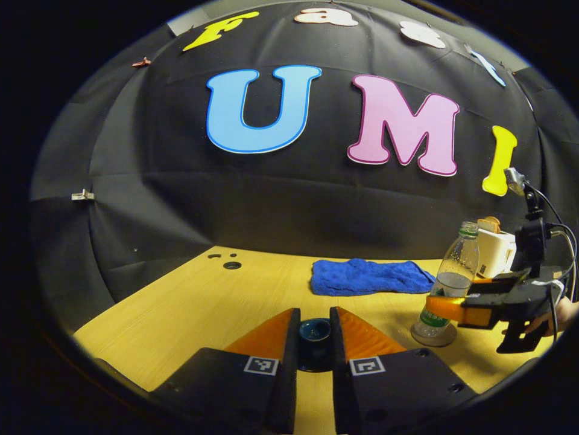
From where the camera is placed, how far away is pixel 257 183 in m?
0.538

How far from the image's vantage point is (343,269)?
500mm

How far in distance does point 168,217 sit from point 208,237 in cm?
18.0

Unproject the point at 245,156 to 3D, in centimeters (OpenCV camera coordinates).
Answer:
(-12.6, -18.8, 50.7)

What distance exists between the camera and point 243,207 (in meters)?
0.579

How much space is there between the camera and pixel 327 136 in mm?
460

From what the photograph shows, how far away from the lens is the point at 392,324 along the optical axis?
0.277 m

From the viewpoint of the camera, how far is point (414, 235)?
0.536 m

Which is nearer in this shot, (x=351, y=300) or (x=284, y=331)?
(x=284, y=331)

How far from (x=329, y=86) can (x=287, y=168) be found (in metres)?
0.288

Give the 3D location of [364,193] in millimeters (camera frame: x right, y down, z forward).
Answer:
(205, -78, 507)

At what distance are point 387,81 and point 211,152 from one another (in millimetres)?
555

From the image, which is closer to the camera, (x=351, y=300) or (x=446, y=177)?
(x=351, y=300)

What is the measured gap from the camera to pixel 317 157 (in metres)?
0.486

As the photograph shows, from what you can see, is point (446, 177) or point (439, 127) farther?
point (446, 177)

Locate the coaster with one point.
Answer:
[435, 336]

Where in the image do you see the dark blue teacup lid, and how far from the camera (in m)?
[314, 331], 0.113 m

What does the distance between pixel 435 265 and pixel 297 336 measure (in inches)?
25.42

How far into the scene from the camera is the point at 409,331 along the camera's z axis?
24.3 centimetres
